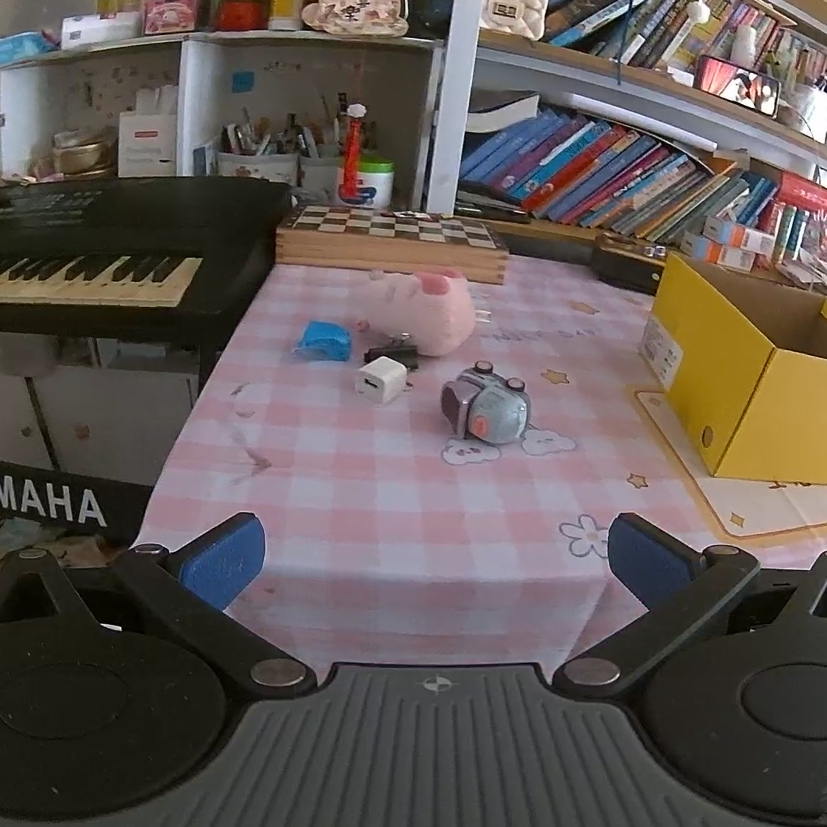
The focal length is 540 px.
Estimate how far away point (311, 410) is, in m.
0.387
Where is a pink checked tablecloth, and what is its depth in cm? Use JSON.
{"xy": [382, 487], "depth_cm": 32.8}
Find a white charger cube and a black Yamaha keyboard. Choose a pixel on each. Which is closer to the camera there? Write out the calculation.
White charger cube: pixel (379, 381), depth ≈ 39.2 cm
Black Yamaha keyboard: pixel (46, 251), depth ≈ 54.0 cm
Compare the depths: 39.2 < 54.0
Answer: white charger cube
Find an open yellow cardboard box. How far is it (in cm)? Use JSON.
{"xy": [790, 379], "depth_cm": 32.8}
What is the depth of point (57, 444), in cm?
99.6
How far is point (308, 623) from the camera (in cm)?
28.9
